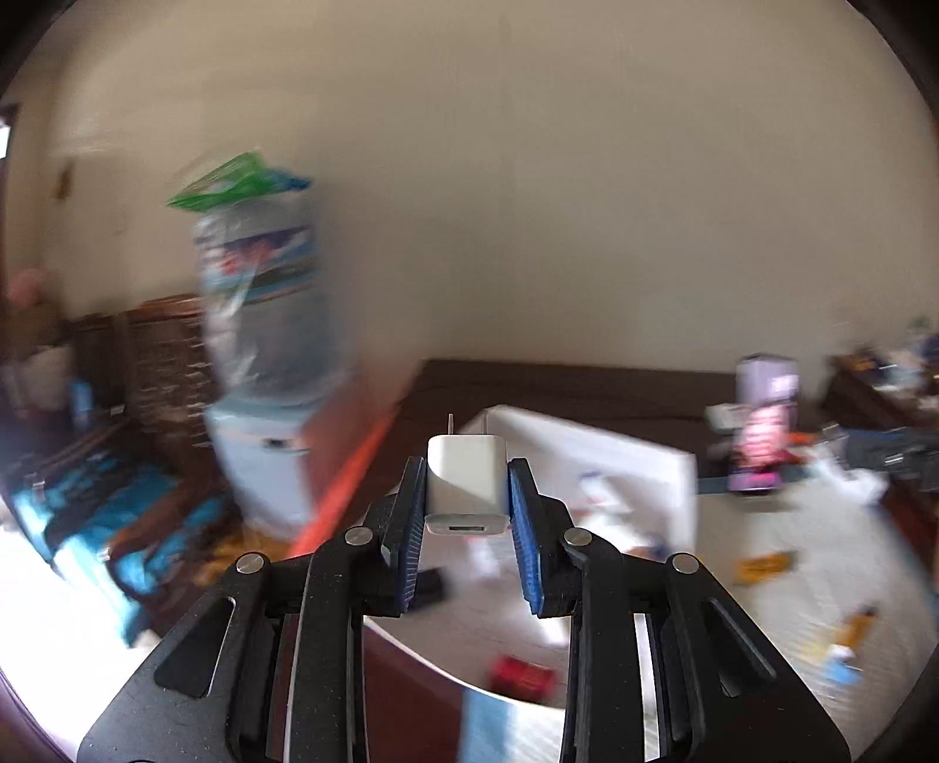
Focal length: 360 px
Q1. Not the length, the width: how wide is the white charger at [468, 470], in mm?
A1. About 25mm.

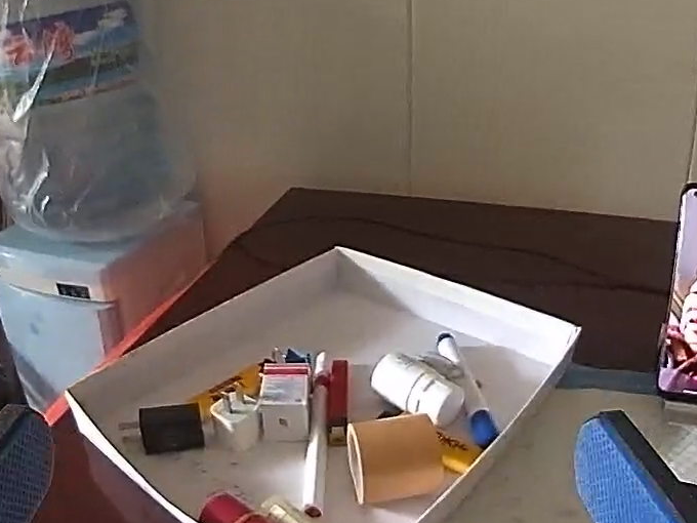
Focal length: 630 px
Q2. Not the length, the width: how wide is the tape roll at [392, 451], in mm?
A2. About 53mm.

